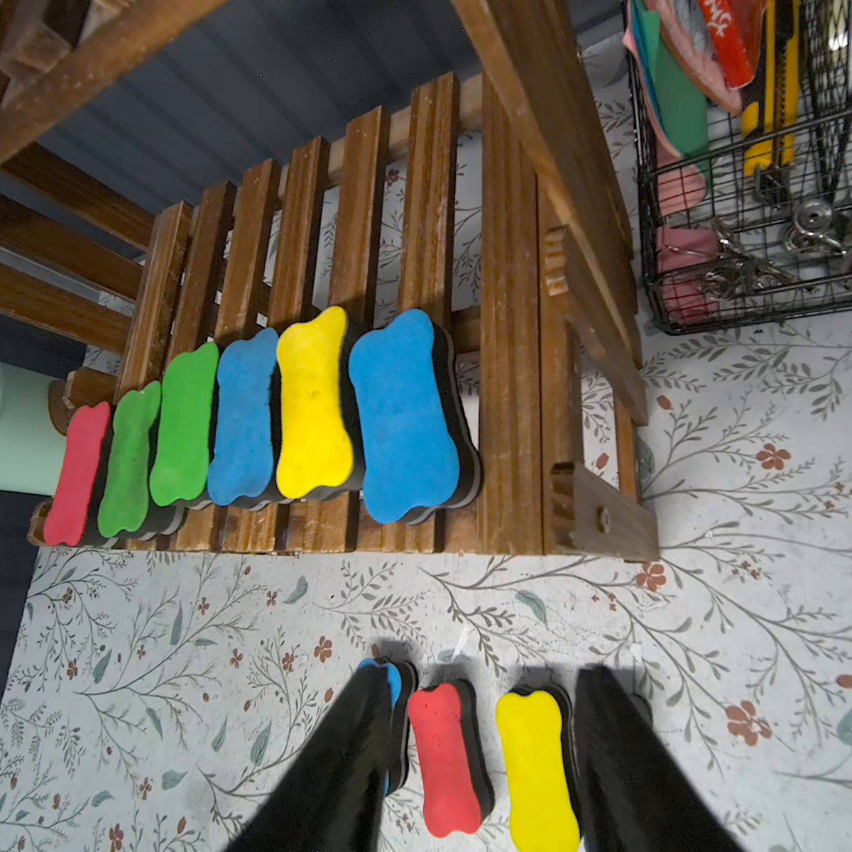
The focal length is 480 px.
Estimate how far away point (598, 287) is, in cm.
20.3
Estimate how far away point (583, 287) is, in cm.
17.5
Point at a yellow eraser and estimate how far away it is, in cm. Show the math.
Location: (542, 821)
Opposite edges: (507, 776), (565, 769)
Size in pixels = √((565 − 507)² + (776 − 769)²) = 58 px
Real size ≈ 3.2 cm
Distance from the camera = focal length × real size / size in pixels = 480 × 3.2 / 58 = 26.5 cm
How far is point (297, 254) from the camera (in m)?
0.252
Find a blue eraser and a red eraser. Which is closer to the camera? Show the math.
Blue eraser: pixel (249, 430), depth ≈ 20.7 cm
Red eraser: pixel (74, 498), depth ≈ 25.0 cm
Comparison: 20.7 < 25.0
Answer: blue eraser
